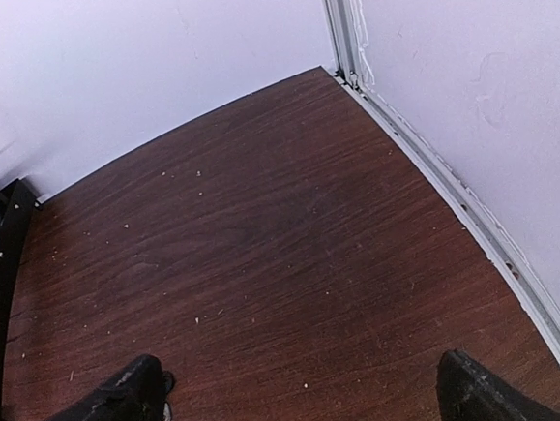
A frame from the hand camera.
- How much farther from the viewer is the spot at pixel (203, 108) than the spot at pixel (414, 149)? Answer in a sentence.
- The distance from the camera to the spot at pixel (203, 108) exceeds that to the spot at pixel (414, 149) by 13.0 centimeters.
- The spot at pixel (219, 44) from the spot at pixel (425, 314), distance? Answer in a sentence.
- In the real scene, the spot at pixel (219, 44) and the spot at pixel (425, 314) are separated by 41.4 centimeters, point to point.
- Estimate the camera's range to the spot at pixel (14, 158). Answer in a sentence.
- The distance from the camera to the spot at pixel (14, 158) comes out to 41.9 centimeters.
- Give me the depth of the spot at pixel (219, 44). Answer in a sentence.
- From the look of it, the spot at pixel (219, 44) is 41.4 centimeters from the camera.
